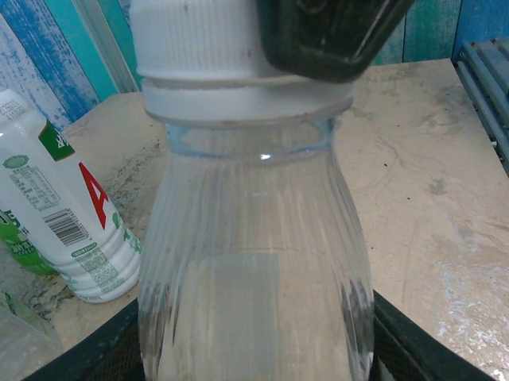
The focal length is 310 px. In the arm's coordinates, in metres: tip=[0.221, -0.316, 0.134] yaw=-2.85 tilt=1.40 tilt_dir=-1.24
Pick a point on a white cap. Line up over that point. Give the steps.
White cap: at (205, 69)
Where the gripper would land: (257, 298)
Gap right in the image ≈ 0.009 m (measured in the arm's xy plane; from this camera angle, the point appears left of the landing spot)
Gap up in the image ≈ -0.011 m (measured in the arm's xy plane; from this camera angle, the point appears above the landing spot)
Image right, in the arm's axes = (cos(yaw), sin(yaw)) = (cos(-2.85), sin(-2.85)) = (-0.958, -0.287)
Image up, in the arm's axes = (-sin(yaw), cos(yaw)) = (0.287, -0.958)
Move = gap right · image right + gap up · image up = 0.009 · (-0.958, -0.287) + (-0.011) · (0.287, -0.958) = (-0.012, 0.008) m
Target = tip + move = (0.221, -0.316) + (-0.012, 0.008) = (0.209, -0.308) m
Length of the move = √((-0.012)² + 0.008²) = 0.014 m
Lined up before moving (within 0.02 m)? 0.014 < 0.02, so yes
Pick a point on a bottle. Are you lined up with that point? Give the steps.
Bottle: at (71, 220)
Where the gripper would land: (257, 298)
Gap right in the image ≈ -0.138 m
Gap up in the image ≈ 0.099 m
Image right, in the arm's axes = (cos(yaw), sin(yaw)) = (cos(-2.85), sin(-2.85)) = (-0.958, -0.287)
Image up, in the arm's axes = (-sin(yaw), cos(yaw)) = (0.287, -0.958)
Move = gap right · image right + gap up · image up = -0.138 · (-0.958, -0.287) + 0.099 · (0.287, -0.958) = (0.161, -0.055) m
Target = tip + move = (0.221, -0.316) + (0.161, -0.055) = (0.382, -0.371) m
Length of the move = √(0.161² + (-0.055)²) = 0.170 m
Lined up (within 0.02 m)? 0.170 ≥ 0.02, so no
